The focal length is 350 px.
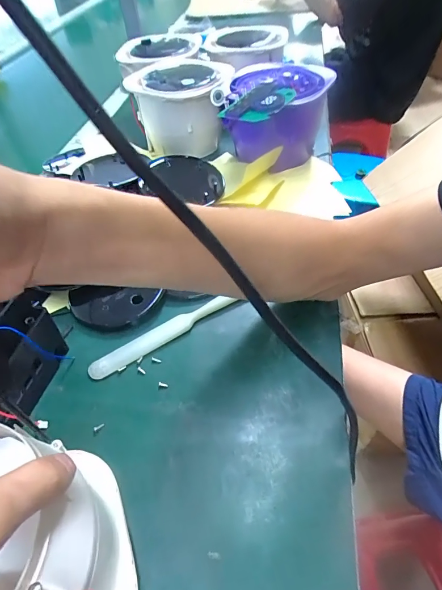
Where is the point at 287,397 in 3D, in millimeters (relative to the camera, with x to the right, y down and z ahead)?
(54, 83, 285)

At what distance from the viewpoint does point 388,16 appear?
103.6 centimetres

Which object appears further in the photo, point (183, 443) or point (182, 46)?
point (182, 46)

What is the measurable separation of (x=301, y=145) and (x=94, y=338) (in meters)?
0.380

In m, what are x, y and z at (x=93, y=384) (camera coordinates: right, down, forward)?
(-0.110, 0.077, 0.300)

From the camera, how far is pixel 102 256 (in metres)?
0.171

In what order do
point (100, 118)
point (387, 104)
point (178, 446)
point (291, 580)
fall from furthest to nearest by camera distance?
point (387, 104) → point (178, 446) → point (291, 580) → point (100, 118)

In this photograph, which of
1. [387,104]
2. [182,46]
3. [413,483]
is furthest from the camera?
[387,104]

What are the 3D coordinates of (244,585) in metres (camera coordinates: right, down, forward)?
(0.014, 0.176, 0.209)

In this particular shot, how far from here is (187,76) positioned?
504 millimetres

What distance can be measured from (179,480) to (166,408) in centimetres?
5.5

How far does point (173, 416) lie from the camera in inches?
10.87

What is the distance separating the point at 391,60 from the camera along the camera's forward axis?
3.760 feet

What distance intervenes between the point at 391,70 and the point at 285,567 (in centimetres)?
140.1

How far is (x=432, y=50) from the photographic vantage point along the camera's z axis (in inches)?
46.59

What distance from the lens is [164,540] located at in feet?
0.728

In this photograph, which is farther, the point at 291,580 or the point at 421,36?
the point at 421,36

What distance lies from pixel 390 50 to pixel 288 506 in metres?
1.335

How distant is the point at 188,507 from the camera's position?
0.234m

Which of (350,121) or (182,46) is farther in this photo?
(350,121)

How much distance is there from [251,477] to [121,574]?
98mm

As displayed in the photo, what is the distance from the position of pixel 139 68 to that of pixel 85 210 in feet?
1.678

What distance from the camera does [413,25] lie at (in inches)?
42.97
